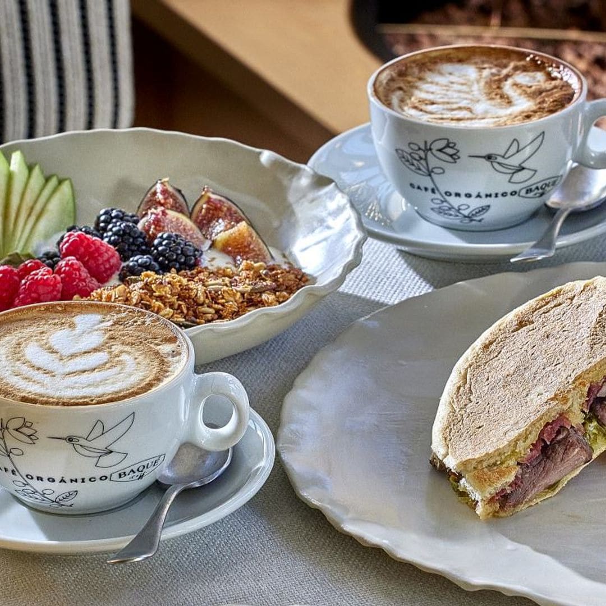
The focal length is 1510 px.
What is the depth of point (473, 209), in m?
0.709
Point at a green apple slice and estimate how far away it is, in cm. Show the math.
Position in the image: (13, 197)
Edges: (4, 255), (21, 152)
Span in pixels = √((21 − 4)² + (255 − 152)²) = 104 px
Actual span ≈ 5.1 cm
Distance from the camera = focal length × actual span / span in pixels = 1510 × 5.1 / 104 = 74.0 cm
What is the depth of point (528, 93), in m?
0.723
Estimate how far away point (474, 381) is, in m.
0.591
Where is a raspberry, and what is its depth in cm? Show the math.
Position in the image: (91, 255)
Edges: (64, 237), (116, 271)
Span in pixels = √((116 − 64)² + (271 − 237)²) = 62 px
Actual span ≈ 2.8 cm
Distance from the camera = focal length × actual span / span in pixels = 1510 × 2.8 / 62 = 68.2 cm
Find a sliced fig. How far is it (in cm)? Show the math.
Position in the image: (171, 226)
Edges: (143, 217), (210, 242)
Span in pixels = √((210 − 143)² + (242 − 217)²) = 72 px
Actual span ≈ 3.4 cm
Distance from the camera = focal length × actual span / span in pixels = 1510 × 3.4 / 72 = 71.3 cm
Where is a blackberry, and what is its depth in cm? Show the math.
Position in the image: (174, 252)
Edges: (152, 243), (197, 260)
Span in pixels = √((197 − 152)² + (260 − 243)²) = 48 px
Actual span ≈ 2.2 cm
Distance from the camera = focal length × actual span / span in pixels = 1510 × 2.2 / 48 = 69.2 cm
